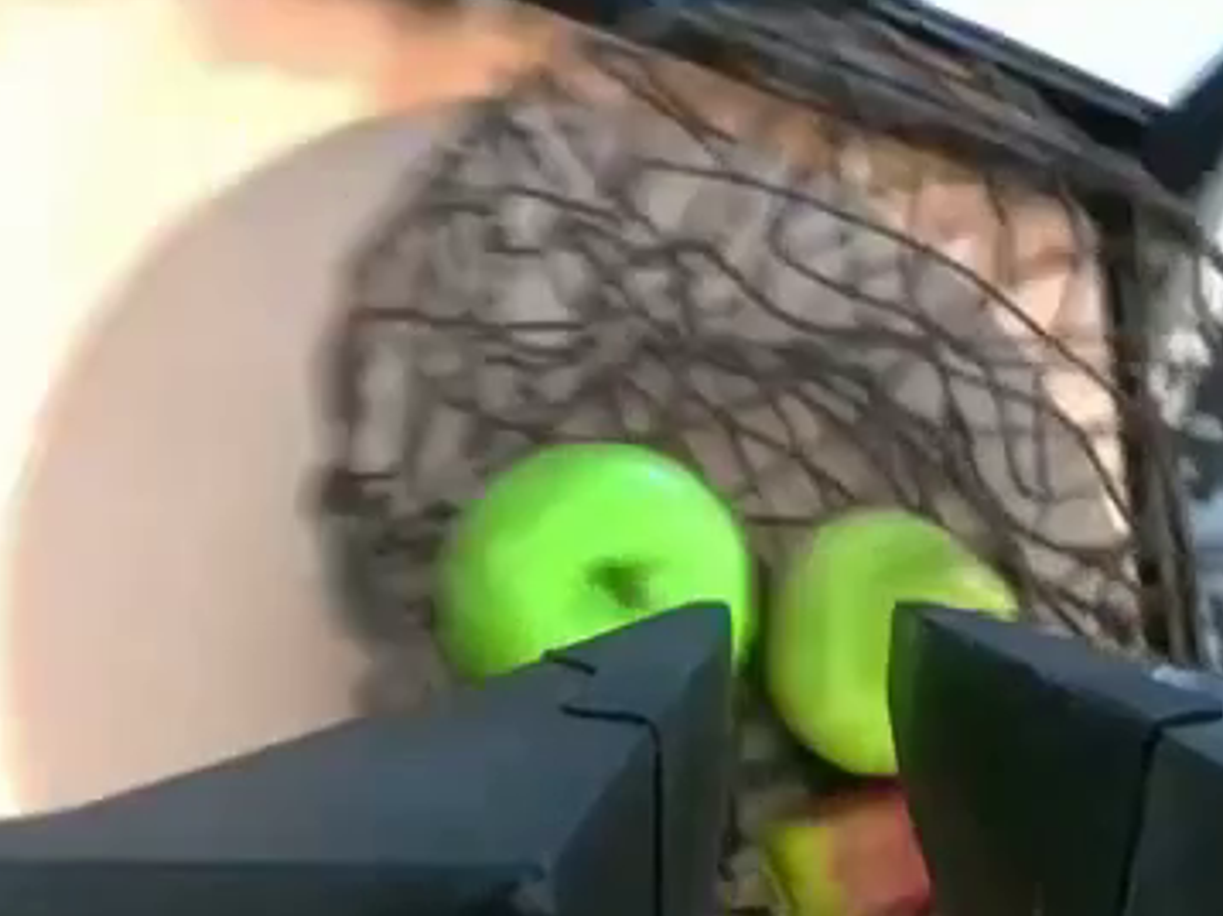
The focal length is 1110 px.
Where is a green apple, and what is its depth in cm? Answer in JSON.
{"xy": [883, 558], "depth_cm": 31.3}
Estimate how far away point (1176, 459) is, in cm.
45.4
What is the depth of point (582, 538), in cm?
27.1
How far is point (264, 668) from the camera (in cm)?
30.4
